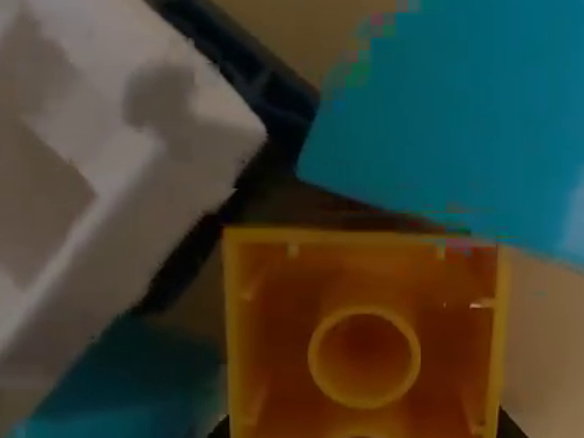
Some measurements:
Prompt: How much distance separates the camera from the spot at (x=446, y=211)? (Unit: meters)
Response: 0.060

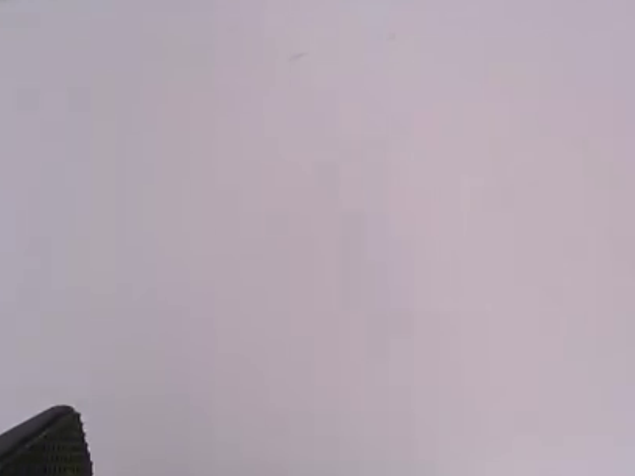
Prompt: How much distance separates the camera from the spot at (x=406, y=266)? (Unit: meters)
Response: 0.234

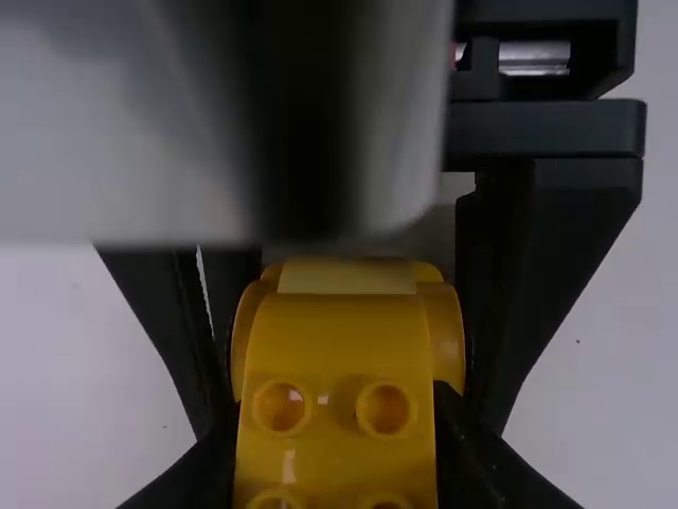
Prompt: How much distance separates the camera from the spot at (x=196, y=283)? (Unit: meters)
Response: 0.088

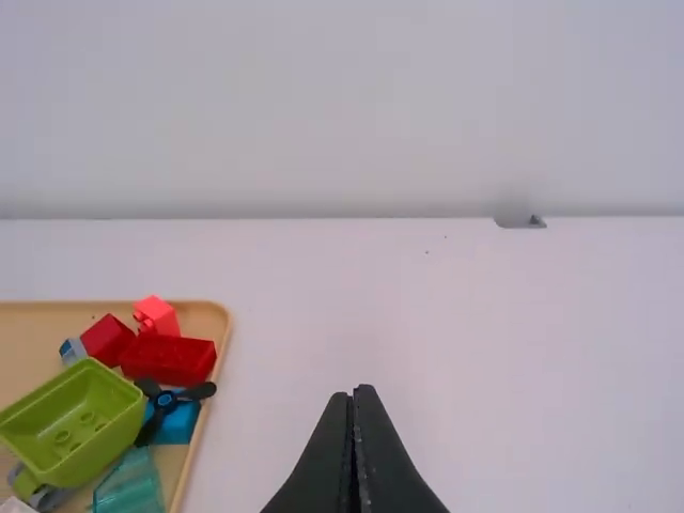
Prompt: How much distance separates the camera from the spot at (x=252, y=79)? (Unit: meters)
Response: 0.498

